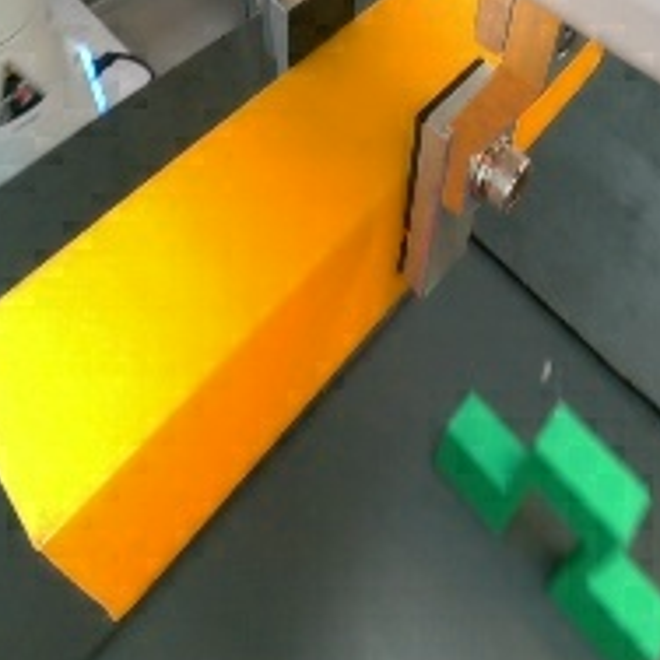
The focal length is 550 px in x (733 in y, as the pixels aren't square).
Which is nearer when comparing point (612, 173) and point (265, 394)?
point (265, 394)

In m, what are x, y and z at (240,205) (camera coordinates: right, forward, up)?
(-0.020, 0.121, 0.021)

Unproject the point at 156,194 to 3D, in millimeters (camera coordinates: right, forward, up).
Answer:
(-39, 122, 23)

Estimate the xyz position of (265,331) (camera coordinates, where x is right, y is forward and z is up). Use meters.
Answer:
(-0.013, 0.111, 0.000)

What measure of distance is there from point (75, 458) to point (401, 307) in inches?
15.76

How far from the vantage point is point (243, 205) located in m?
0.121

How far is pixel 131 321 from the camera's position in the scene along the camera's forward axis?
0.354ft

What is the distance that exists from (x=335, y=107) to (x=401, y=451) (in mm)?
312

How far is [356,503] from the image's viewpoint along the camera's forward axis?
15.90 inches

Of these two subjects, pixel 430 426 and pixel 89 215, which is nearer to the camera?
pixel 89 215

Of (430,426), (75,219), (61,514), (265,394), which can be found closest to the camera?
(61,514)

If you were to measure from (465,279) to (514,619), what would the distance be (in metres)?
0.219

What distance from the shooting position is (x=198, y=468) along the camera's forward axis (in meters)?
0.115

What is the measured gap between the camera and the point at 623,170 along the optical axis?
43.9 centimetres

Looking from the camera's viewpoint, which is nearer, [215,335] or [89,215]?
[215,335]

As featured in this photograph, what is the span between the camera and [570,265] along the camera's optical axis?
1.545 feet

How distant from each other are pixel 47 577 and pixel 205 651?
10.3cm

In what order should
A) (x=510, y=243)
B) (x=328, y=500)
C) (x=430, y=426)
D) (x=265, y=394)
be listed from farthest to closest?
1. (x=510, y=243)
2. (x=430, y=426)
3. (x=328, y=500)
4. (x=265, y=394)

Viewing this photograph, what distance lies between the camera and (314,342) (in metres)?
0.130

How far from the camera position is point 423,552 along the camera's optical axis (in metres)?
0.391

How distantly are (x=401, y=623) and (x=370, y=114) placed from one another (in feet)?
0.991

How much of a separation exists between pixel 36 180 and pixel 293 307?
0.852 feet

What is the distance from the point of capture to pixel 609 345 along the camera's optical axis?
461mm
